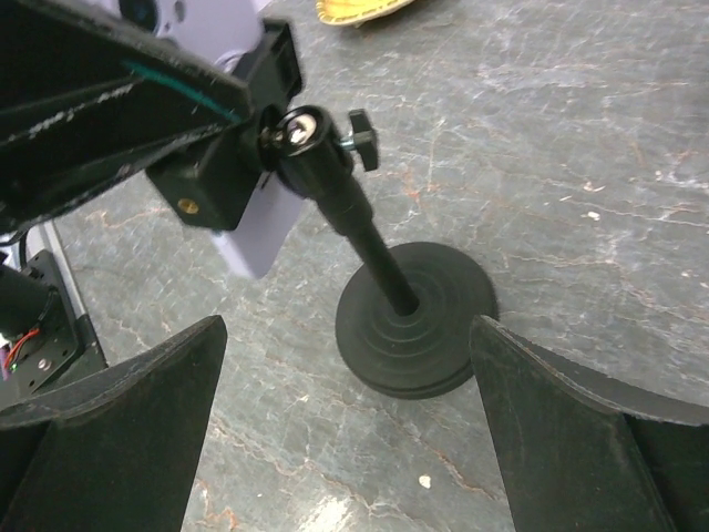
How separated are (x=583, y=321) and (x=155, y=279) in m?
0.38

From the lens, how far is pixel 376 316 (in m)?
0.29

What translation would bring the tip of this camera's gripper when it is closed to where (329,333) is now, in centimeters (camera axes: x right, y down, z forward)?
(-1.5, 2.8, 17.2)

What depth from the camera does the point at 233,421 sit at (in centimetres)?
31.4

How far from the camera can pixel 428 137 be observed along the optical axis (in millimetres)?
385

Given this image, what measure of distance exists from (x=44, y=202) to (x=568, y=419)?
5.66 inches

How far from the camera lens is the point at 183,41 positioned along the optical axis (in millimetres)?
154

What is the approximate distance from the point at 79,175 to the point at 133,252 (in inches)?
14.75

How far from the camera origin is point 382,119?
1.384ft

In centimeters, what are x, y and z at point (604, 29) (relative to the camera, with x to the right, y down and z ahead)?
(21.8, -20.6, 37.1)

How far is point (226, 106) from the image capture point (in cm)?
13.9

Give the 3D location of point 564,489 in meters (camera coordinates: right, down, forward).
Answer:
(0.042, 0.044, 0.086)

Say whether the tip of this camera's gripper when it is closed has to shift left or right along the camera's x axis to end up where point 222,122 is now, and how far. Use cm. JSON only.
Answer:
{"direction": "left", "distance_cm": 4.1}

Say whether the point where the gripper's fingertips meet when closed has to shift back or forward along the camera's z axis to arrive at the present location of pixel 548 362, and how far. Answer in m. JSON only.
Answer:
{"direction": "back", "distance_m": 0.049}

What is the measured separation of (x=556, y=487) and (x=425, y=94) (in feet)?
1.28

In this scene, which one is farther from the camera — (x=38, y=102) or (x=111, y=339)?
(x=111, y=339)

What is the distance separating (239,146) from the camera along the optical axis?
0.506 ft

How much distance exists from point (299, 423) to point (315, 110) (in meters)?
0.21

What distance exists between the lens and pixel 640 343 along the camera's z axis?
0.789 feet

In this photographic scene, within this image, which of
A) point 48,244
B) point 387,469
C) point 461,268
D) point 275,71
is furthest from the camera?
point 48,244

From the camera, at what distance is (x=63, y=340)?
416mm

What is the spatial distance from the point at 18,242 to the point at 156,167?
549 mm

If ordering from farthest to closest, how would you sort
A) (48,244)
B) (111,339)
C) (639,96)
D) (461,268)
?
(48,244) > (111,339) > (639,96) > (461,268)

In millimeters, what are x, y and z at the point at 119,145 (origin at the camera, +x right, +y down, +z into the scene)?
(-70, -36, 129)

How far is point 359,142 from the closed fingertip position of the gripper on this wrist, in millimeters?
72

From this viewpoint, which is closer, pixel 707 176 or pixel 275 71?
pixel 275 71
